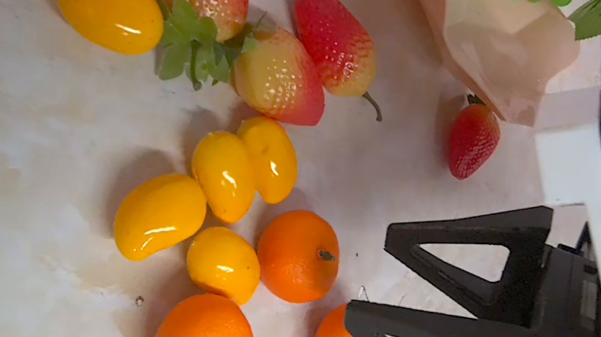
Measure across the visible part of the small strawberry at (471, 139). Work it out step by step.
Actual size ≈ 5.9 cm
Endpoints: (453, 176), (488, 106)
Size in the image = √((488 - 453)² + (176 - 106)²) = 78 px
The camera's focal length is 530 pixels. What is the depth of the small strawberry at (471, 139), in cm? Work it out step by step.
Distance from the camera = focal length · actual size / size in the image = 530 · 5.9 / 78 = 40.1 cm
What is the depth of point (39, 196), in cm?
18.4
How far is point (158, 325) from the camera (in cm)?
21.7
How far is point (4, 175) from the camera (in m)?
0.18
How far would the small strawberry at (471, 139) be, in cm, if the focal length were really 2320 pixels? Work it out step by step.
Distance from the camera = focal length · actual size / size in the image = 2320 · 5.9 / 78 = 175.5 cm
